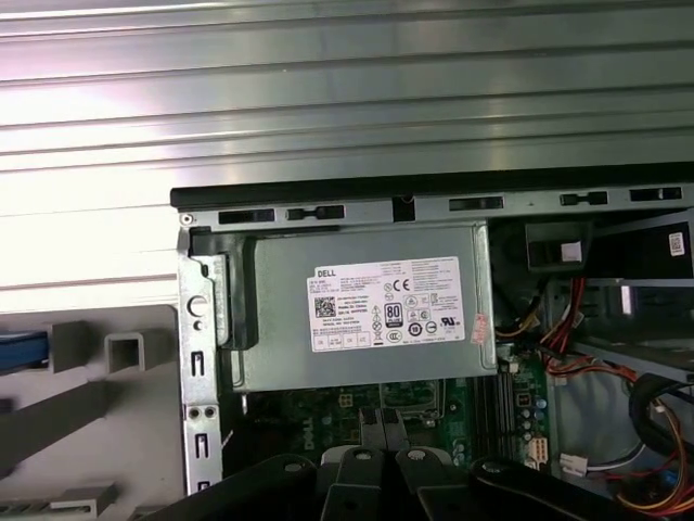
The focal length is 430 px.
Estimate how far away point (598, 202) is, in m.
0.212
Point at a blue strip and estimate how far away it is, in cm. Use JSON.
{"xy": [22, 350], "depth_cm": 30.0}
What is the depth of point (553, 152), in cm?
38.2
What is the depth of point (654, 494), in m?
0.364
